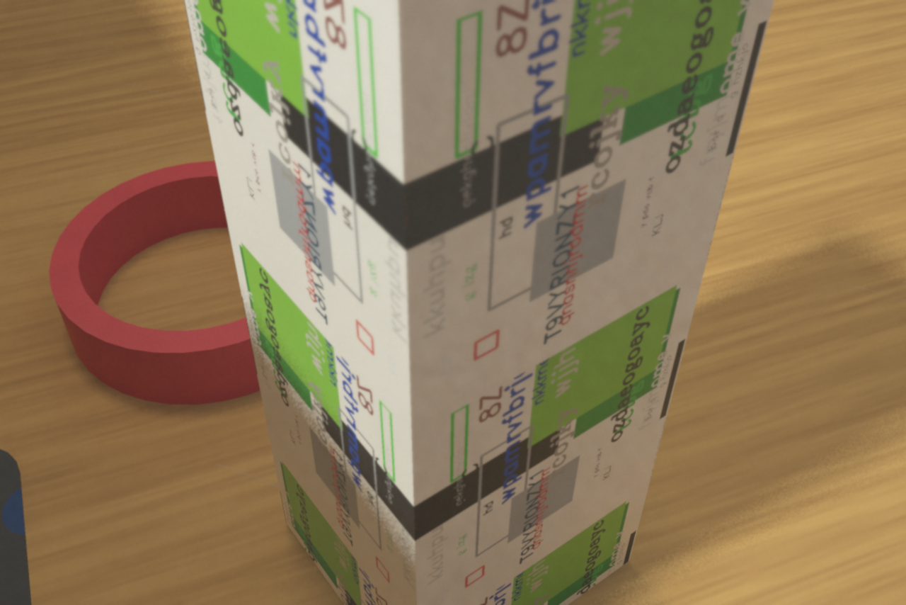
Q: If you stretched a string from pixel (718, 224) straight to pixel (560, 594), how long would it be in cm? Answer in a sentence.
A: distance from pixel (718, 224) to pixel (560, 594) is roughly 17.5 centimetres
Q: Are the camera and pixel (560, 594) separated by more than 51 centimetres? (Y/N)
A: N.
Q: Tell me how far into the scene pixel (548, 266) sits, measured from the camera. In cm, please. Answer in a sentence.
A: In this image, the depth of pixel (548, 266) is roughly 15.9 centimetres.
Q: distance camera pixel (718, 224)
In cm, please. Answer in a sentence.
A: The camera is separated from pixel (718, 224) by 37.3 centimetres.
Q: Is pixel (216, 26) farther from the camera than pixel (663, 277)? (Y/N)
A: N.
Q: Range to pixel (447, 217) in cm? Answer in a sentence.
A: Relative to the camera, pixel (447, 217) sits at a depth of 13.7 centimetres.
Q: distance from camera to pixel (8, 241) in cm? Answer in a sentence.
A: Seen from the camera, pixel (8, 241) lies at a depth of 36.2 centimetres.
